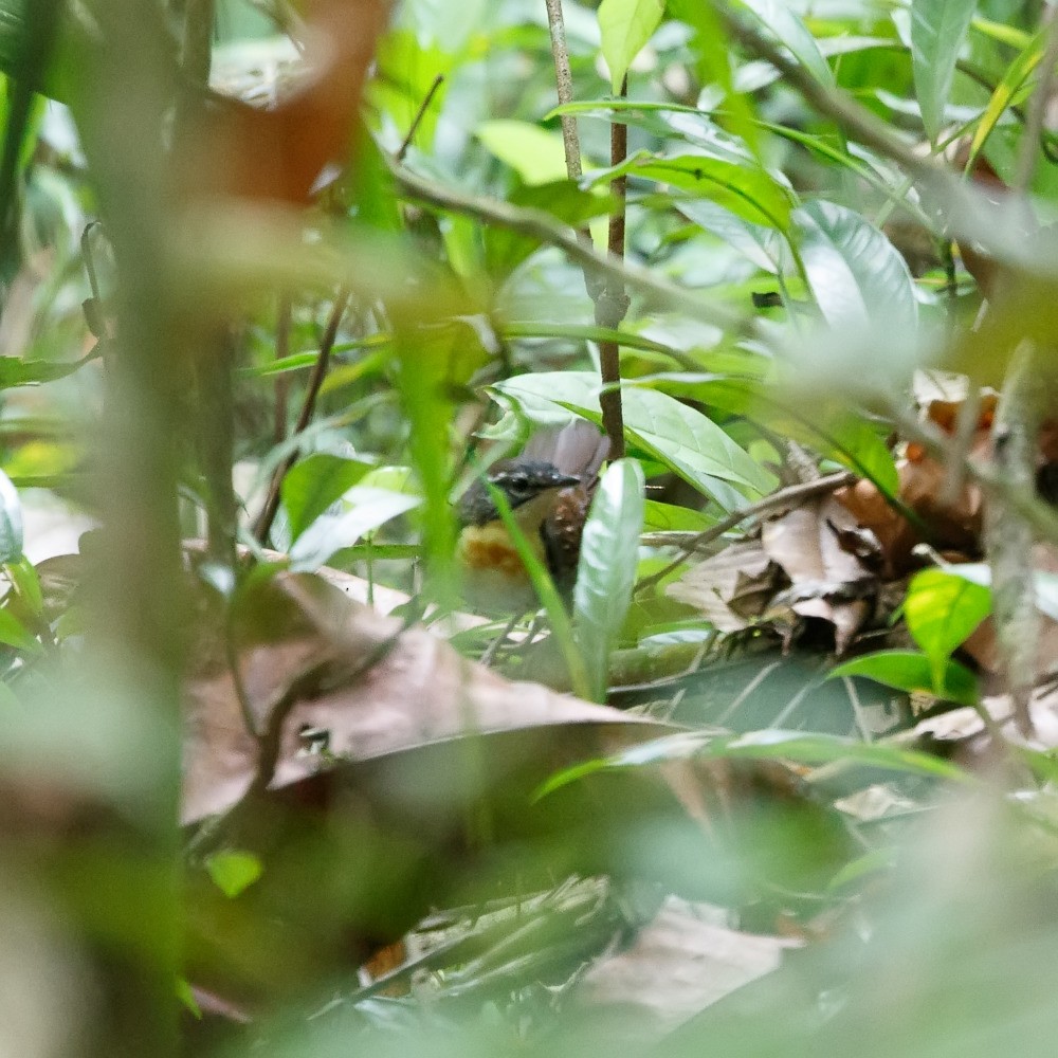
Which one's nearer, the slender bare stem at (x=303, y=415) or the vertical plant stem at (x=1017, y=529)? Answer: the vertical plant stem
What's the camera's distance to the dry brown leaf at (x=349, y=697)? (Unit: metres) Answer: 0.539 m
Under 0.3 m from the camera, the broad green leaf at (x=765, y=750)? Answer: no
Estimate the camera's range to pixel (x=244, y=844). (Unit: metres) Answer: 0.506 m
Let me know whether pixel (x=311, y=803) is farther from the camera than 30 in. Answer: no
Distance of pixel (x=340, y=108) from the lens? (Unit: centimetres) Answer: 37.8 cm
